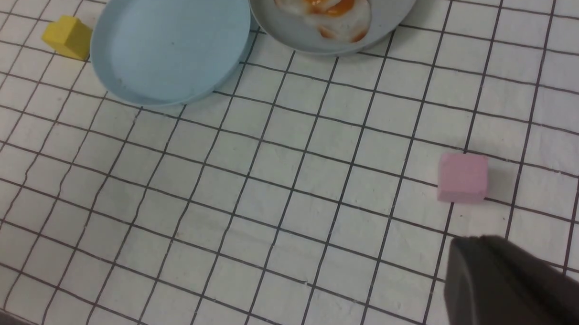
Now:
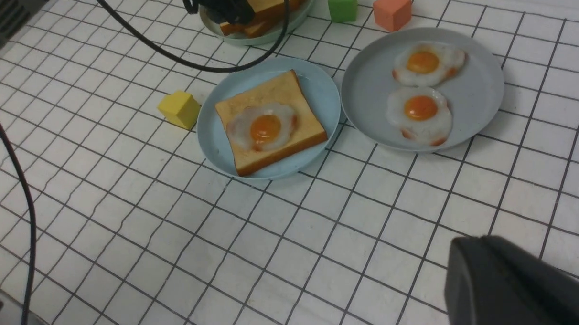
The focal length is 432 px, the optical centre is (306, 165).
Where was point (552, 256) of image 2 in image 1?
[479, 143]
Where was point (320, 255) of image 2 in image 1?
[247, 176]
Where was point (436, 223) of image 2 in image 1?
[362, 126]
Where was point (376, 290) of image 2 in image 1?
[307, 203]
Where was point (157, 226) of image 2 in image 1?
[65, 172]
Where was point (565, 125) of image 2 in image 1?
[487, 3]
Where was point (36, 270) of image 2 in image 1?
out of view
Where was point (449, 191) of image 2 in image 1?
[373, 90]
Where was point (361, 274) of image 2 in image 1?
[291, 189]
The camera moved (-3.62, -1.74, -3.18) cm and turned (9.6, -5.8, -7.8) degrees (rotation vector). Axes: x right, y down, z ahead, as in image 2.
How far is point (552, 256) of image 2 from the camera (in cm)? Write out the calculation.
Same point in image 1: (479, 143)
Lens distortion: small
Without the rotation = (479, 143) rotated by (-9.6, 5.8, 7.8) degrees = (531, 244)
Parallax in x = 531 - 552 = -21 px
Pixels from centre = 531 - 306 = 225 px
Depth = (focal length × move right - pixels from centre × move ahead) / parallax = (432 × (-3.62) - 225 × (-3.18)) / (-21) = (-1563.84 - (-715.5)) / (-21) = -848.34 / (-21) = 40.4 cm
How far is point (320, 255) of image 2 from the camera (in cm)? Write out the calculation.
Same point in image 1: (247, 176)
Lens distortion: small
Without the rotation = (247, 176) rotated by (-9.6, 5.8, 7.8) degrees = (285, 244)
Parallax in x = 285 - 320 = -35 px
Pixels from centre = 285 - 306 = -21 px
Depth = (focal length × move right - pixels from centre × move ahead) / parallax = (432 × (-3.62) - (-21) × (-3.18)) / (-35) = (-1563.84 - 66.78) / (-35) = -1630.62 / (-35) = 46.6 cm
